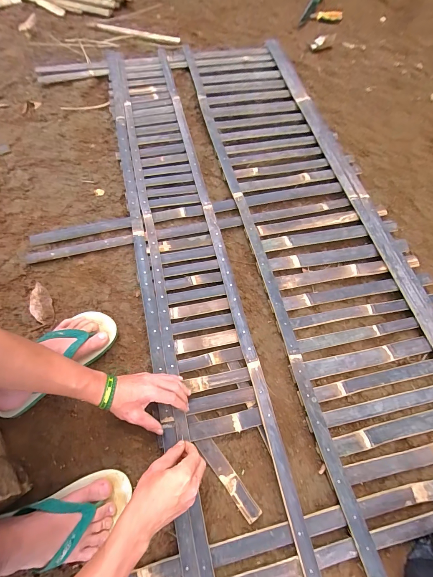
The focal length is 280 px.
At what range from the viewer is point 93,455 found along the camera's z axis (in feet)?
1.59

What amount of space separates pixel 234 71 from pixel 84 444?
4.009ft

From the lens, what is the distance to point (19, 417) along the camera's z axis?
498 mm

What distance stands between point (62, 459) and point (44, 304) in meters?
0.33

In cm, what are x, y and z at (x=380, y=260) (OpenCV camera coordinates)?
(40.1, -6.5, 72.3)

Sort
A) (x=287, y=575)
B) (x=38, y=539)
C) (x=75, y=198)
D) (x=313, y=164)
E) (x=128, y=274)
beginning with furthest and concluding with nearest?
(x=313, y=164), (x=75, y=198), (x=128, y=274), (x=287, y=575), (x=38, y=539)

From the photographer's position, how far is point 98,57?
1056mm

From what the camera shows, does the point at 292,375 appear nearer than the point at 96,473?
No

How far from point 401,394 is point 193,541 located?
47.4 centimetres

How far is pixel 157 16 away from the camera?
1.24 m

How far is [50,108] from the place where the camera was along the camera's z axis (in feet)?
3.05

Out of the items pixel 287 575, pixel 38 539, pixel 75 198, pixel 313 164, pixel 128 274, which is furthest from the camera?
pixel 313 164

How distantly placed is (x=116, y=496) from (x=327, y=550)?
36.1 cm

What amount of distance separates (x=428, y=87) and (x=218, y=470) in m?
1.47

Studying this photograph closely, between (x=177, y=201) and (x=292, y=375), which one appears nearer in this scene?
(x=292, y=375)

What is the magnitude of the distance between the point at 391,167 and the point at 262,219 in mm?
488

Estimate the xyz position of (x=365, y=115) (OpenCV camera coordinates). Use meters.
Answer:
(0.504, -0.585, 1.036)

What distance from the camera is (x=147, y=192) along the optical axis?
0.76m

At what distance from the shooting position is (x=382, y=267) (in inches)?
28.11

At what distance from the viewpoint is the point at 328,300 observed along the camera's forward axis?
2.172 feet

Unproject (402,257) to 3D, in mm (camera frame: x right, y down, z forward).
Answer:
(451, -71, 722)

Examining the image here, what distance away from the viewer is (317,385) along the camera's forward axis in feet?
1.89

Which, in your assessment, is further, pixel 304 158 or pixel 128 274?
pixel 304 158
